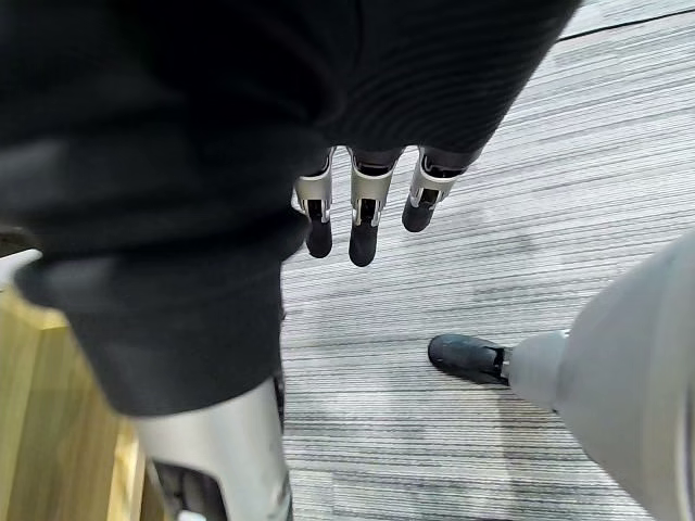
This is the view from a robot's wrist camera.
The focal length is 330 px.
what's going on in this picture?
it's a close-up from a robot's hand, with black and silver fingers over a grey striped floor, a pale rounded part on the right and something yellowish and wood-like at the lower left.
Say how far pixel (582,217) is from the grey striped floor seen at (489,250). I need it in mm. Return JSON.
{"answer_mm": 149}
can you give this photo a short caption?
robot fingers above a striped grey carpet
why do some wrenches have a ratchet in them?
so you can keep turning a bolt without taking the wrench off and repositioning it each time.
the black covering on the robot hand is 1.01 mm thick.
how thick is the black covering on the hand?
1.01 mm
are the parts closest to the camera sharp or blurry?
pretty blurry
